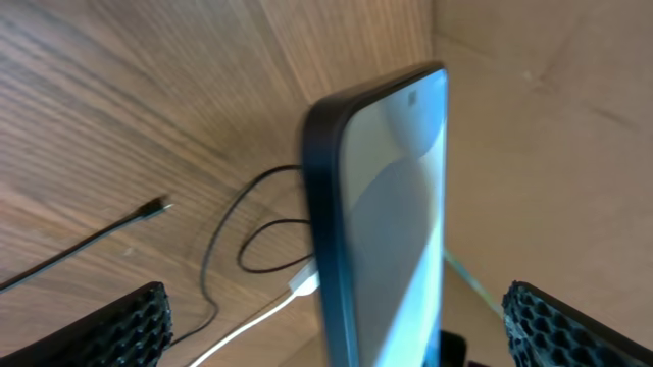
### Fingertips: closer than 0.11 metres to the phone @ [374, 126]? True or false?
True.

